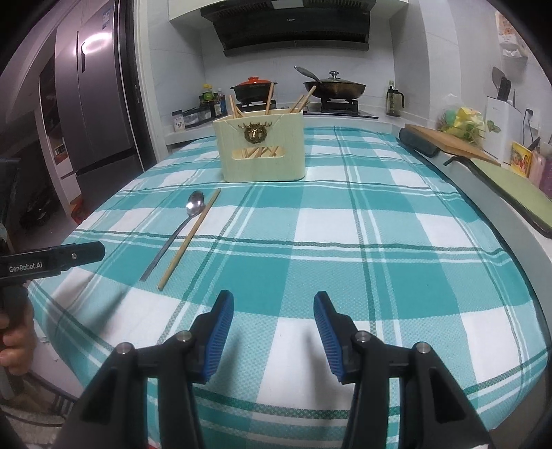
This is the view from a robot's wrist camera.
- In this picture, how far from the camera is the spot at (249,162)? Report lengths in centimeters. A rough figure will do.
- Around 36 cm.
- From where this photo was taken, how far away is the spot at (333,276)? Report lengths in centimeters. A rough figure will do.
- Around 19 cm.
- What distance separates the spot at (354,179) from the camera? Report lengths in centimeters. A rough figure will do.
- Around 36 cm.
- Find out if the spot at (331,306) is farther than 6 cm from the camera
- Yes.
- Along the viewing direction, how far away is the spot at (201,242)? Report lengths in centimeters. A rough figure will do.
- Around 25 cm.
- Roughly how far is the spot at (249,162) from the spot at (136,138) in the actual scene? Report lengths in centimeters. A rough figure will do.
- Around 83 cm.
